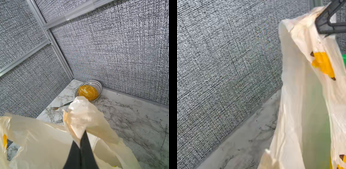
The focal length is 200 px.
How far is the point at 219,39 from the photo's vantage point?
0.58 meters

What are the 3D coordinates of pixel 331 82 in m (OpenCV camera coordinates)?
(0.078, -0.001, 0.215)

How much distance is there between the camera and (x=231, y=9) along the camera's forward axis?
0.58 meters

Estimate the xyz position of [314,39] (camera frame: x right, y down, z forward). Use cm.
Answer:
(5.7, -4.4, 20.8)

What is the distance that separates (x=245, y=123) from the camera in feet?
2.17

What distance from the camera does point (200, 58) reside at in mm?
558

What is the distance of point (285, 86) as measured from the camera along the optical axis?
0.21 metres

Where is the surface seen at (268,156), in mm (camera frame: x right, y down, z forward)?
(4, 33, 95)

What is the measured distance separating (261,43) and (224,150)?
1.146 ft

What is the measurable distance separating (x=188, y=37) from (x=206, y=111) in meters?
0.21

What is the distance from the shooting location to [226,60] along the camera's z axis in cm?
61.1

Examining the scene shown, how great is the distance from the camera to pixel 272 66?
75.0 centimetres

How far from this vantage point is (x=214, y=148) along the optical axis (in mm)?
639

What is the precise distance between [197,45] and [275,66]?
31.3 cm

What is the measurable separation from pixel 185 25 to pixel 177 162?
0.36m

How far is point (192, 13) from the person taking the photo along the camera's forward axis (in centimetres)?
51.1

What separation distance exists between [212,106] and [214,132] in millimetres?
86

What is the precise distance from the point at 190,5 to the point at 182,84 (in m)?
0.19
